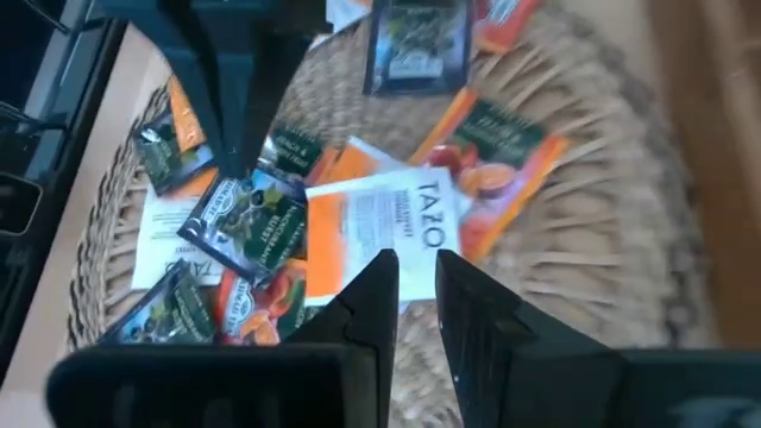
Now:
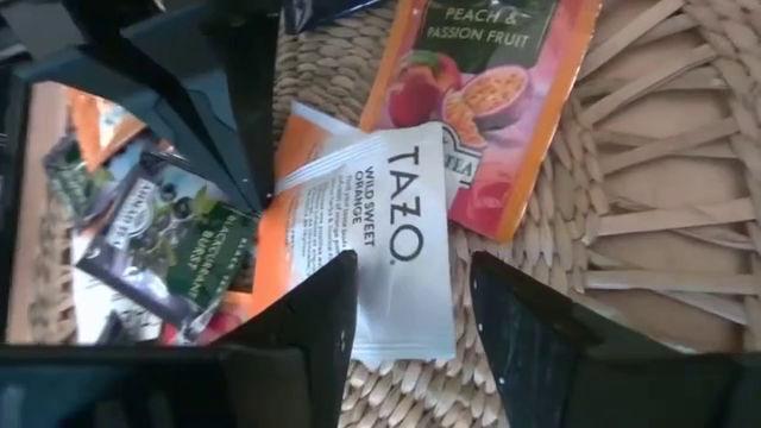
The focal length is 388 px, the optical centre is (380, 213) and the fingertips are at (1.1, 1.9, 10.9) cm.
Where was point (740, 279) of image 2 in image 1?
[607, 296]
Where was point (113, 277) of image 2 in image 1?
[203, 243]
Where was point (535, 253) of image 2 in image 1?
[502, 266]
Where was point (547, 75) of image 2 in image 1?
[525, 178]
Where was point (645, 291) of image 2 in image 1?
[557, 297]
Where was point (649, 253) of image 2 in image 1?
[564, 276]
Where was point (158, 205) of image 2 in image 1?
[240, 194]
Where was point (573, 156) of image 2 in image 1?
[533, 216]
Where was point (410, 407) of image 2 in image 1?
[409, 350]
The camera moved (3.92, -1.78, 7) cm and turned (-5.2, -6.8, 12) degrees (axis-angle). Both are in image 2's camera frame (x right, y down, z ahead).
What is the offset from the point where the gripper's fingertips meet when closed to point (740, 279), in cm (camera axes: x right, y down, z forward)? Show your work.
Match in image 1: (607, 296)
Lens distortion: small
Without the rotation = (607, 296) rotated by (5.2, 6.8, -12) degrees = (681, 208)
Shift in y = 208 − 279 = -71 px
Pixels from centre = 208 − 213 = -5 px
Depth = (focal length × move down − pixels from centre × move ahead) ÷ shift = (388 × (-1.78) − (-5) × 7) ÷ (-71) = (-690.64 − (-35)) ÷ (-71) = -655.64 ÷ (-71) = 9.2 cm
Right of the camera = (x − centre x) × depth ÷ focal length = (740 − 380) × 9.2 ÷ 388 = 8.5 cm
Down from the camera = (y − centre y) × depth ÷ focal length = (279 − 213) × 9.2 ÷ 388 = 1.6 cm
Offset = (right, down, depth) − fingertips = (8.5, 1.6, 9.2) − (1.1, 1.9, 10.9) = (7.4, -0.3, -1.7) cm
If I closed now, would that point be between the fingertips? no
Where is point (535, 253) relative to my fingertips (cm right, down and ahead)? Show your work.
Match in image 1: (502, 266)
Lens distortion: small
Without the rotation = (502, 266) rotated by (5.2, 6.8, -12) degrees = (559, 200)
Shift in y = 200 − 253 = -53 px
Pixels from centre = 200 − 213 = -13 px
Depth = (focal length × move down − pixels from centre × move ahead) ÷ shift = (388 × (-1.78) − (-13) × 7) ÷ (-53) = (-690.64 − (-91)) ÷ (-53) = -599.64 ÷ (-53) = 11.3 cm
Right of the camera = (x − centre x) × depth ÷ focal length = (535 − 380) × 11.3 ÷ 388 = 4.5 cm
Down from the camera = (y − centre y) × depth ÷ focal length = (253 − 213) × 11.3 ÷ 388 = 1.2 cm
Offset = (right, down, depth) − fingertips = (4.5, 1.2, 11.3) − (1.1, 1.9, 10.9) = (3.4, -0.7, 0.4) cm
If I closed now, would that point be between the fingertips? maybe
